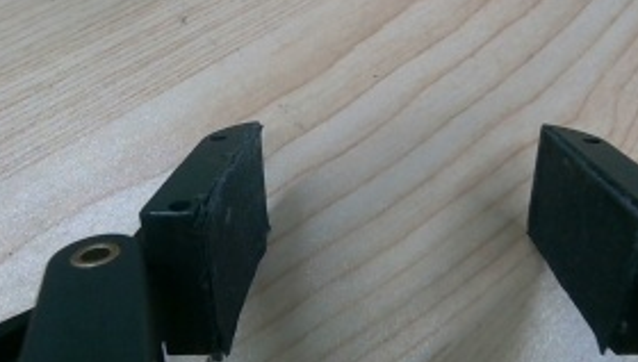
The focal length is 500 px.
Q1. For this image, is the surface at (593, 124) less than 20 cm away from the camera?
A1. yes

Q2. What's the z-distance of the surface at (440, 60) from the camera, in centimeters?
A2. Looks like 12.7 cm.

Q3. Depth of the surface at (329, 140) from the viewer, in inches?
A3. About 4.7 in.

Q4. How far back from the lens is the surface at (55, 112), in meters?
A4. Depth: 0.125 m.

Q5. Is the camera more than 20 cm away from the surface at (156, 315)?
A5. no

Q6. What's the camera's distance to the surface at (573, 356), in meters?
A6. Roughly 0.094 m from the viewpoint.

